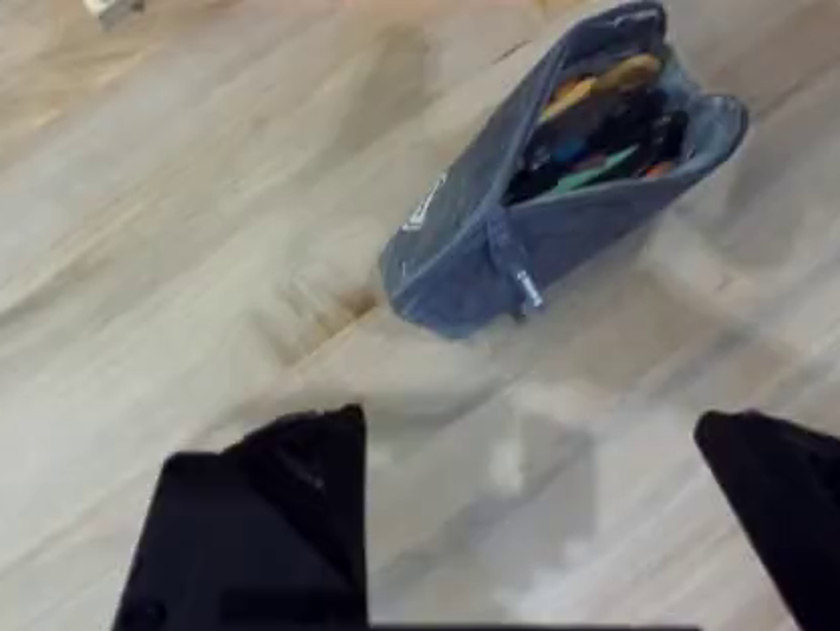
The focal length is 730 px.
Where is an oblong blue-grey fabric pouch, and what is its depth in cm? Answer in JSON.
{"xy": [478, 253], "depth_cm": 40.7}
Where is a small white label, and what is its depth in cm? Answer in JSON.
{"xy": [415, 222], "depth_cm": 44.0}
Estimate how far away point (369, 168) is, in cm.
48.9
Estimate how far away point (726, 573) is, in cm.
46.5
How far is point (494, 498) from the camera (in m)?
0.467
